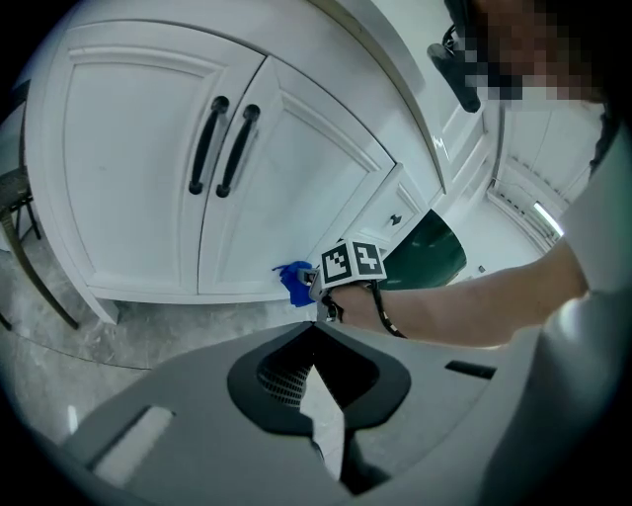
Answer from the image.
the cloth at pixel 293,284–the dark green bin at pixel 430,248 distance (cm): 81.9
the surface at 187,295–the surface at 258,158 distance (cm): 34.5
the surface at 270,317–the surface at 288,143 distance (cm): 61.7
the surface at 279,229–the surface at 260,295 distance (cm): 24.0
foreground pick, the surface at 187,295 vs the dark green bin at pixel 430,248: surface at 187,295
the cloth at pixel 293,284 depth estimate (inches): 14.0
